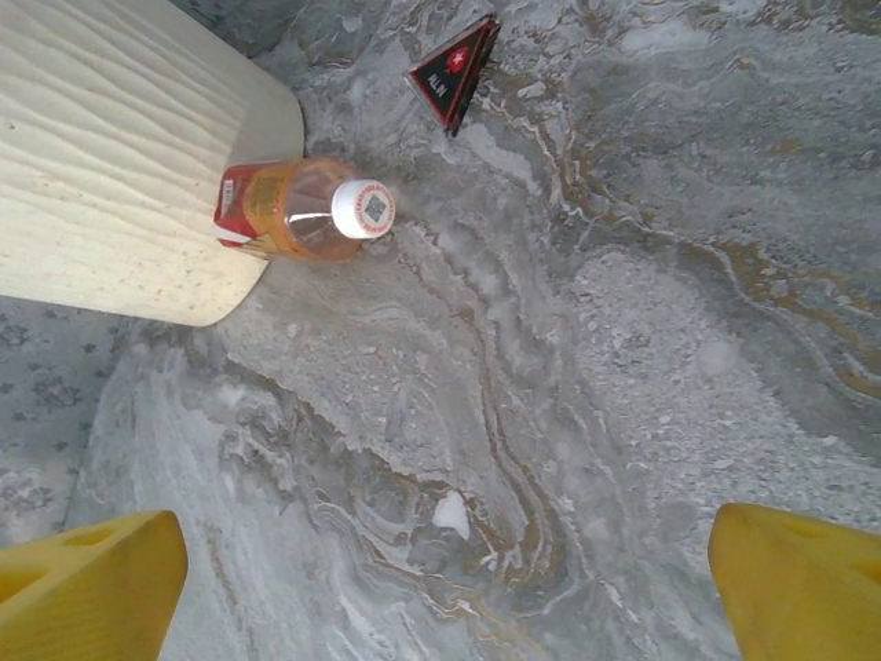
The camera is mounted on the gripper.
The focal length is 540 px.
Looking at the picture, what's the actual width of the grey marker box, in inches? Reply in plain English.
I can't find the grey marker box in this picture.
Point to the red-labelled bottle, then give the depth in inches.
(298, 207), 11.3 inches
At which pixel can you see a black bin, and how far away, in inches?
There isn't a black bin in this view.
